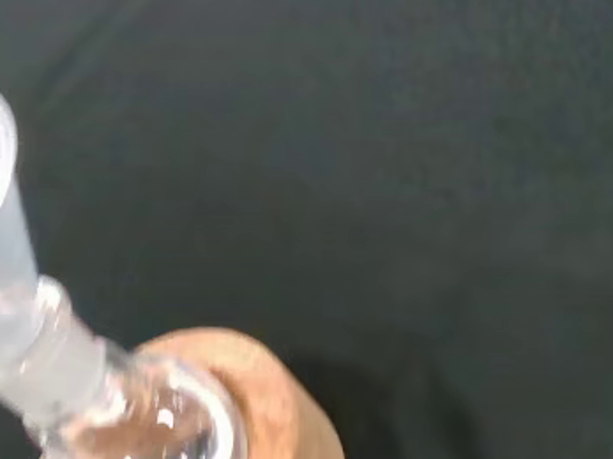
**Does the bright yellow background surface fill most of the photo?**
The background surface is dark, not yellow.

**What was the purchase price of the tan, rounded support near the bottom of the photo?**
The photo cannot show its price.

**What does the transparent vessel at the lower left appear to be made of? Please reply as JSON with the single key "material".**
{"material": "glass"}

**If I'm looking through this camera, how far away is the point at column 553, row 149 in cm? Roughly is fine. Digits only.**
32

